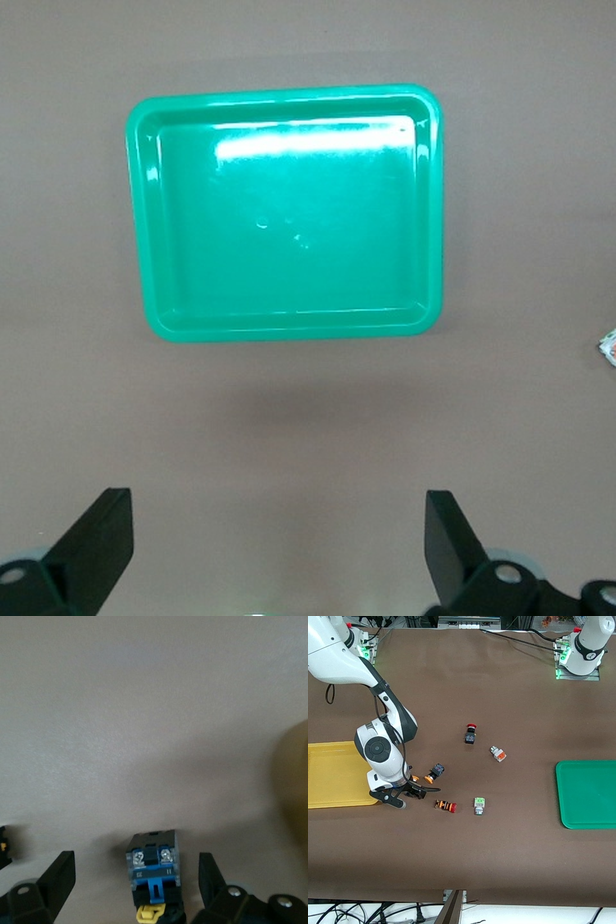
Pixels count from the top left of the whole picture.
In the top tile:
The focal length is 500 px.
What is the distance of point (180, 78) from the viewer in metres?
0.538

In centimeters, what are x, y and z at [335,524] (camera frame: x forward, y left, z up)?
(63.3, -3.6, -27.8)

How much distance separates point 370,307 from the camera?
1.895 feet

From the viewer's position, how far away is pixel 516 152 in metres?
0.536

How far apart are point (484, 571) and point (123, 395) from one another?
0.575 m

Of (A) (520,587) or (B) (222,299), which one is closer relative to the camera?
(A) (520,587)

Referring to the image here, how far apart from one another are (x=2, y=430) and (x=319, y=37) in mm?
606

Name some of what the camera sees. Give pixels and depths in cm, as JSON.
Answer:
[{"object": "green tray", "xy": [285, 212], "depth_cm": 56.1}]

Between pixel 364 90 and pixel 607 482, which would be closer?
pixel 364 90

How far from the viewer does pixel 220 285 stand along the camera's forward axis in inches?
22.90

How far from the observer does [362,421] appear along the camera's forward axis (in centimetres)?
60.4

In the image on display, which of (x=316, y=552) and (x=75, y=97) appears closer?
(x=75, y=97)

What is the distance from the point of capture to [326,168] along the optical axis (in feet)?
1.804

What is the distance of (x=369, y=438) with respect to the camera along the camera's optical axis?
23.93 inches

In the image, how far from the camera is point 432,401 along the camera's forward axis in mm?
594

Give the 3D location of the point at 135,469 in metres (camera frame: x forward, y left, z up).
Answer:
(0.632, 0.220, -0.206)

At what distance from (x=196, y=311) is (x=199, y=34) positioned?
30.1 cm

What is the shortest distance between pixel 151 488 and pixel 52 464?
12.9 centimetres
